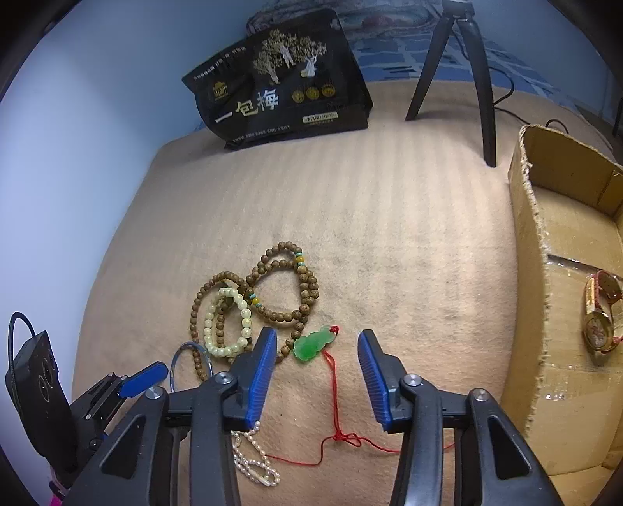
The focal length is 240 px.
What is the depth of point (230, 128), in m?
0.305
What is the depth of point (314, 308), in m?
0.173
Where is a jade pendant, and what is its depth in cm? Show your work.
Location: (313, 343)
Edges: (294, 357), (334, 325)
Span in the image = √((334 − 294)² + (357 − 325)²) = 51 px
Real span ≈ 3.6 cm
Depth = focal length × real span / span in the image = 240 × 3.6 / 51 = 16.9 cm
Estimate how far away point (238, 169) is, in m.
0.300
